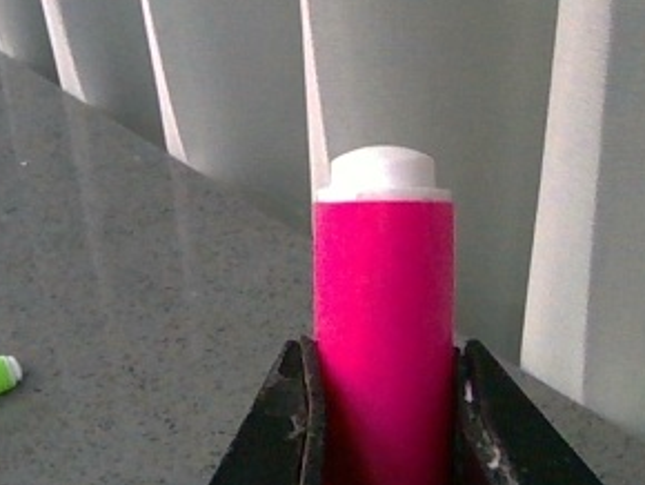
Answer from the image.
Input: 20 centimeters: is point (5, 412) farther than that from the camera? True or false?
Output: true
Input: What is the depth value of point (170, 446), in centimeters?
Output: 37.4 centimeters
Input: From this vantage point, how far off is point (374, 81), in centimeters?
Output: 40.5 centimeters
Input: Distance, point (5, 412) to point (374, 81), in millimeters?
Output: 223 millimeters
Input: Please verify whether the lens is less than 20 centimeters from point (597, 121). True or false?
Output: false
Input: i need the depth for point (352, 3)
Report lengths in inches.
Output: 15.1 inches
